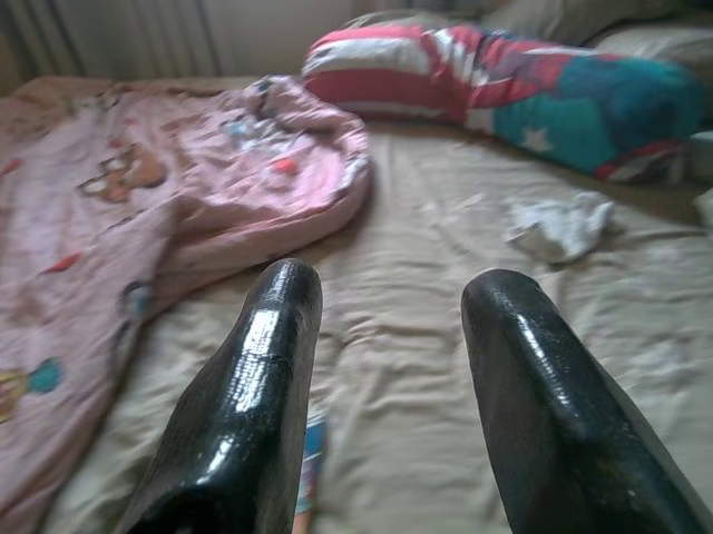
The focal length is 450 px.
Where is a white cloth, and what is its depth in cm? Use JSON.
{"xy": [555, 230], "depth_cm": 71.4}
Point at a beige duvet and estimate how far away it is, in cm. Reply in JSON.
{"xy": [407, 467], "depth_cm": 44.3}
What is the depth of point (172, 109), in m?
1.162
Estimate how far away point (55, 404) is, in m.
0.464
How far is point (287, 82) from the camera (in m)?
1.090
